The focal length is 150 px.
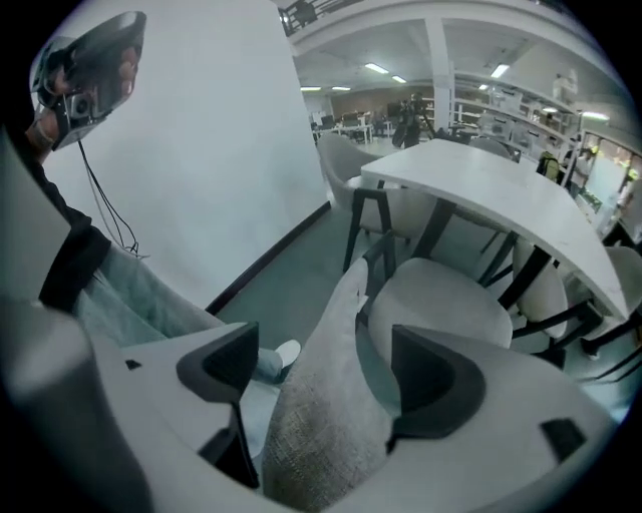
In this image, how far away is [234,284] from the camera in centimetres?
106.5

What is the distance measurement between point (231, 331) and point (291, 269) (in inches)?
43.69

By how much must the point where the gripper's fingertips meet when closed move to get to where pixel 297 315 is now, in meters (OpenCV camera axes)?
(-0.136, 0.337, 0.782)

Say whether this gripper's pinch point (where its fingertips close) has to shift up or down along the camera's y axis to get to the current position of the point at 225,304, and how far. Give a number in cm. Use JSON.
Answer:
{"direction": "down", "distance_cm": 35.9}

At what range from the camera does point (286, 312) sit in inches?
36.10

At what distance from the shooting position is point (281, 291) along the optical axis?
1.03 metres

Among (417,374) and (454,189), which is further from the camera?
(454,189)

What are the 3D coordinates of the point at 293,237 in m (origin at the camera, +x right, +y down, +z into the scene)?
(-0.247, -0.129, 1.357)

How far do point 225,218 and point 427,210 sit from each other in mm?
1179

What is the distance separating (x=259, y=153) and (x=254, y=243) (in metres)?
0.65

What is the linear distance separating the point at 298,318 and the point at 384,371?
22.16 inches

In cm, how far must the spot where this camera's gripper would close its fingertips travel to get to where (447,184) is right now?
33.3

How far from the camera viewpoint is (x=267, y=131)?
854 mm

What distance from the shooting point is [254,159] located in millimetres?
880

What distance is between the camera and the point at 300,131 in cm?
102.8

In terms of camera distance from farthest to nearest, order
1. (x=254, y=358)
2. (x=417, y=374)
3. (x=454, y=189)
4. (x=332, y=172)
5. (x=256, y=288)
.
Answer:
(x=256, y=288) → (x=332, y=172) → (x=454, y=189) → (x=254, y=358) → (x=417, y=374)

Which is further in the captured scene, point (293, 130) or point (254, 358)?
point (293, 130)

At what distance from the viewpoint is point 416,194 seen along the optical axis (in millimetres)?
750

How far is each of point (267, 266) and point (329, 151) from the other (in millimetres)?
966

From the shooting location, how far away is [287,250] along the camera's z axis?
129.2 centimetres

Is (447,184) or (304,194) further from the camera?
(304,194)

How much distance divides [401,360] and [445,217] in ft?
1.63

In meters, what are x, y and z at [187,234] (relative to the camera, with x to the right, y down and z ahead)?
(-0.804, -0.103, 0.736)

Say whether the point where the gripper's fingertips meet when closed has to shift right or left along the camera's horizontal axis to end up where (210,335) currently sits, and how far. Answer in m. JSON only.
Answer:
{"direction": "left", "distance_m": 0.039}

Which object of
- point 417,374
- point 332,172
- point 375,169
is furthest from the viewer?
point 332,172

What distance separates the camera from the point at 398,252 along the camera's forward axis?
1.07m

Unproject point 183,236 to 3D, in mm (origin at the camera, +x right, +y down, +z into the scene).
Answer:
(-821, -90, 719)
